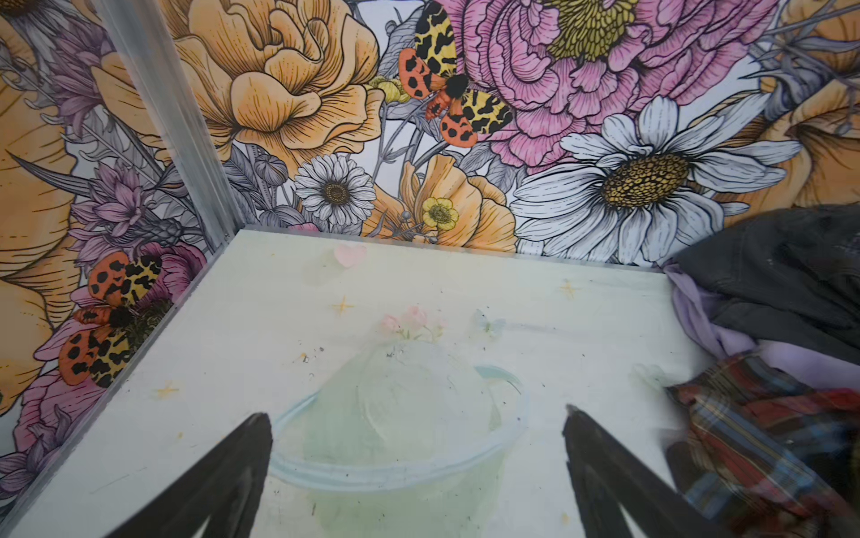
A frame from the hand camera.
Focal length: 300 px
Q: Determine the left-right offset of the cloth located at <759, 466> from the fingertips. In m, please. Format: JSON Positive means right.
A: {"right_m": 0.300}
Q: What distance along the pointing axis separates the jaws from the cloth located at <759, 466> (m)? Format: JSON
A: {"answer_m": 0.096}
